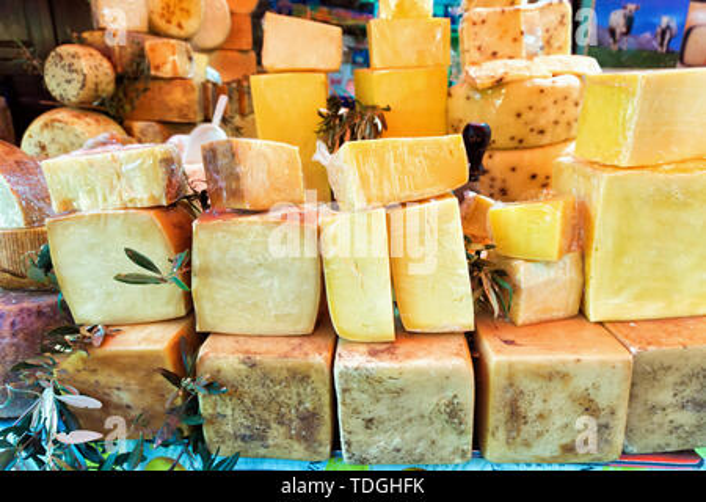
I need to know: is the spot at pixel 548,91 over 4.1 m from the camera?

No.

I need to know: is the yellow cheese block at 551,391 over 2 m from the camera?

No.

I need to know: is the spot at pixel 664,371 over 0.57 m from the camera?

Yes.

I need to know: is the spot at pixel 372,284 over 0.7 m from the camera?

Yes.

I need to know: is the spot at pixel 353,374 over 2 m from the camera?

No.

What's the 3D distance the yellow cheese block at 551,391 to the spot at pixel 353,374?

0.349 m.

